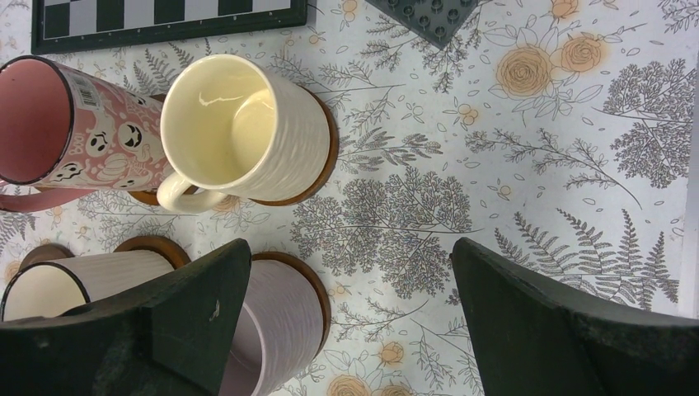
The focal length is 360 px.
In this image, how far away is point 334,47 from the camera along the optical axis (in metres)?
0.314

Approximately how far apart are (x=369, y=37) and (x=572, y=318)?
0.952 feet

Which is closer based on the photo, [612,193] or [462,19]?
[612,193]

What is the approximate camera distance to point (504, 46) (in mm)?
278

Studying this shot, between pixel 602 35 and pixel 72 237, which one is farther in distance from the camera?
pixel 72 237

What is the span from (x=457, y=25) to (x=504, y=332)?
0.260 m

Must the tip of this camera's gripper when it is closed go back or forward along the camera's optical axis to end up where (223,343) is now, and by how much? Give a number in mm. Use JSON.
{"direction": "back", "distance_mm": 31}

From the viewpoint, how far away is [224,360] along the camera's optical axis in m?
0.121

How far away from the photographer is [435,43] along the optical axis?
0.288 m

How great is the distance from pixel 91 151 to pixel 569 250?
346 mm

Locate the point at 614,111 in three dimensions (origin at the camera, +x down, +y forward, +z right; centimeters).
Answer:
(-6.6, 25.8, 19.1)

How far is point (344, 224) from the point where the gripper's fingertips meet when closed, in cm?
16.0

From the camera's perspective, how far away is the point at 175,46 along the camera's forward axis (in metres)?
0.357

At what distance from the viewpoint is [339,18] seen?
1.027ft

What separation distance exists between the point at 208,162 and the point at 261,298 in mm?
113

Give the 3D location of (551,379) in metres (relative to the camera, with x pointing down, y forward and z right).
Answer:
(0.038, 0.076, 0.042)

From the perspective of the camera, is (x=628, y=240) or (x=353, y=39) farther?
(x=353, y=39)

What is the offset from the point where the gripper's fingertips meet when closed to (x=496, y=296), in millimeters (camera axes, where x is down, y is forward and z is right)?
(9, -46, 43)

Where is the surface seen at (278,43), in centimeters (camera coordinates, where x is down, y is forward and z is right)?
(-14.7, 32.8, -6.9)

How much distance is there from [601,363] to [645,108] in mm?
272

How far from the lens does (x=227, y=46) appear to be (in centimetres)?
34.1

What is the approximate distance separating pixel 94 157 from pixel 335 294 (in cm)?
20.8

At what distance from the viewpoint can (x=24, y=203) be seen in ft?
0.920

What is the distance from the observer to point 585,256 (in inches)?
10.28

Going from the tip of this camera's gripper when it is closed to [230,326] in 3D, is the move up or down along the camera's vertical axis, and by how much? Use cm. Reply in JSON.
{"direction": "down", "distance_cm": 2.6}

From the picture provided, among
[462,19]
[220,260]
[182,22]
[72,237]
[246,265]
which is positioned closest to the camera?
[220,260]

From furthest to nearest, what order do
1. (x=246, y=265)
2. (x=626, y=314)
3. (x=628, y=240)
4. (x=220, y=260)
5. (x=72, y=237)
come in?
(x=72, y=237) > (x=628, y=240) > (x=246, y=265) > (x=220, y=260) > (x=626, y=314)
